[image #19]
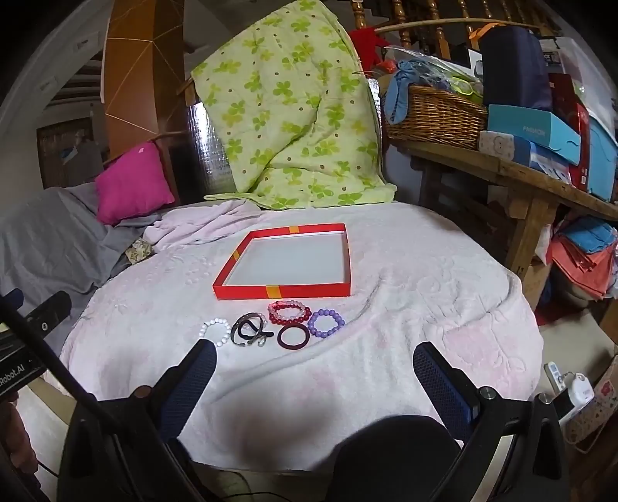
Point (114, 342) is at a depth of 36.0 cm.
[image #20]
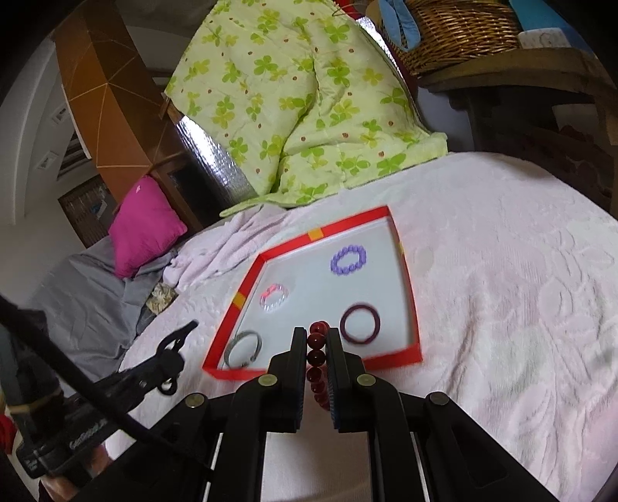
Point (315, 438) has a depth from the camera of 17.4 cm.
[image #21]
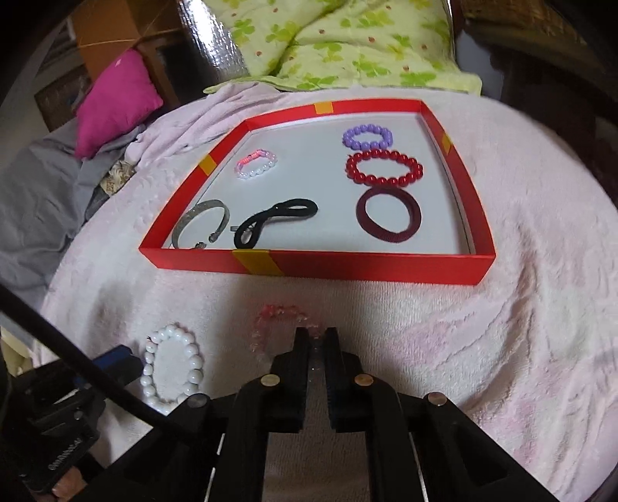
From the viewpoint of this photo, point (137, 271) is 20.4 cm away.
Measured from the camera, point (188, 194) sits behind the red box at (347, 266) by 9.7 cm.
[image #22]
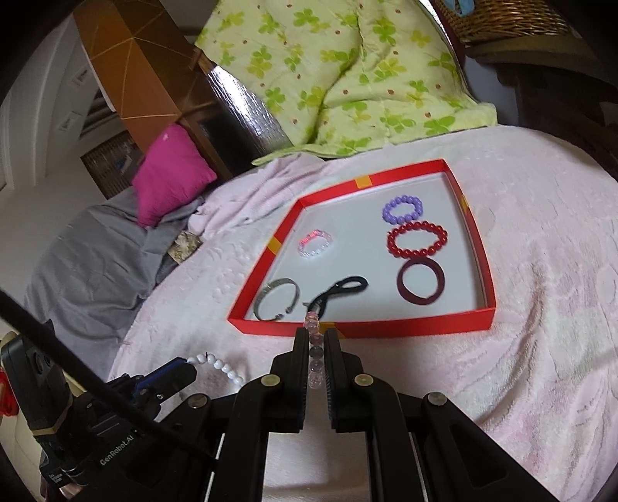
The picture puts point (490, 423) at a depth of 9.4 cm.
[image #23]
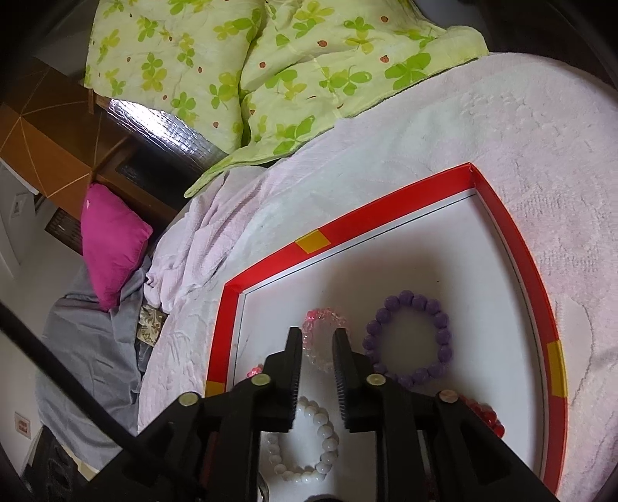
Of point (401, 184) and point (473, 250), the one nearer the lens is point (473, 250).
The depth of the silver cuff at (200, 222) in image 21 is 20.7 cm.
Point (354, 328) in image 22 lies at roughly 18.4 cm from the camera.
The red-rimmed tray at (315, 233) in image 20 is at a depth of 42.5 cm.
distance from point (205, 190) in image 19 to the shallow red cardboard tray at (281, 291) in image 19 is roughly 106.9 cm
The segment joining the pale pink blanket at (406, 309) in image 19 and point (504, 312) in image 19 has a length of 20.9 cm.
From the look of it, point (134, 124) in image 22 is 75.2 cm from the camera.
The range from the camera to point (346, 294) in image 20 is 29.3 cm.
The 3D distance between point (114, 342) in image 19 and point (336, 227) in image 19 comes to 62.1 cm.
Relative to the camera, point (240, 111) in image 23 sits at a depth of 53.7 cm.
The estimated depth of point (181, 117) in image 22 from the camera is 71.9 cm.
